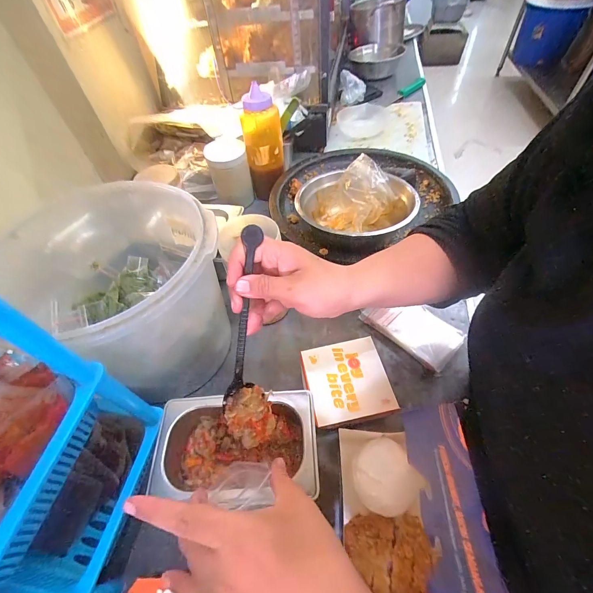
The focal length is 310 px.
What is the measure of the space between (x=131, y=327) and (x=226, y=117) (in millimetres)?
623

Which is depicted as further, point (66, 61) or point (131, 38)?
point (131, 38)

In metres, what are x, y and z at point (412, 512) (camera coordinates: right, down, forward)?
(0.133, 0.246, 0.352)

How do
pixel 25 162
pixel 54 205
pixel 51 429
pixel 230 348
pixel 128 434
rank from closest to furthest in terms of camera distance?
pixel 51 429
pixel 128 434
pixel 230 348
pixel 25 162
pixel 54 205

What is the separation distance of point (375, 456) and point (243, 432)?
0.579 ft

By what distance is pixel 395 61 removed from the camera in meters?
1.255

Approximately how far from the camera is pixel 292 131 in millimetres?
731

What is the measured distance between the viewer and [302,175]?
2.313 ft

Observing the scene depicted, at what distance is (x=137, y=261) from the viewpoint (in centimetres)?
49.4

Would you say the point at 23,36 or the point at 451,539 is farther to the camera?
the point at 23,36

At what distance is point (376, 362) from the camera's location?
1.433ft

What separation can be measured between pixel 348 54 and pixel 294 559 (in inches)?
66.12

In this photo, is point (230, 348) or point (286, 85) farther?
point (286, 85)

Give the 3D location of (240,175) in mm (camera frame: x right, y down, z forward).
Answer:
(-126, -275, 692)

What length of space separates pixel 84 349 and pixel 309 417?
23.9 cm

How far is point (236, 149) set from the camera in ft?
2.234

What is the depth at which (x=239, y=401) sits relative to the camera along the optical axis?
0.977 ft

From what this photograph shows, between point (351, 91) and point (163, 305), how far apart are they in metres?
1.083

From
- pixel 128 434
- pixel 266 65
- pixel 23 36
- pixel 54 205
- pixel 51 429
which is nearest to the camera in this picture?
pixel 51 429

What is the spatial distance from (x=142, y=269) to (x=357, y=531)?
462 millimetres

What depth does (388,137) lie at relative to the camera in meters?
0.922

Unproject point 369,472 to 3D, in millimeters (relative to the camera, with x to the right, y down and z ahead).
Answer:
(84, 203, 354)

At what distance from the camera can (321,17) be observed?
832 mm
